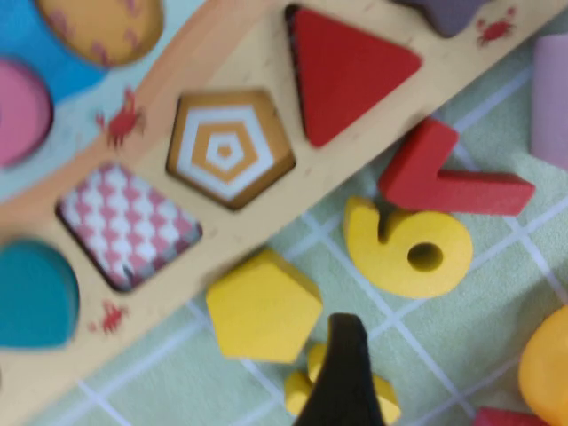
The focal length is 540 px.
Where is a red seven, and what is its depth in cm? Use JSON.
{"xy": [448, 177], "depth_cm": 15.1}
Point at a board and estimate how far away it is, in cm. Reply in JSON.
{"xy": [258, 217], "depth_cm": 15.6}
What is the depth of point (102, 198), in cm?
15.6
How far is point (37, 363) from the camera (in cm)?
16.9
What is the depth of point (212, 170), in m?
0.153
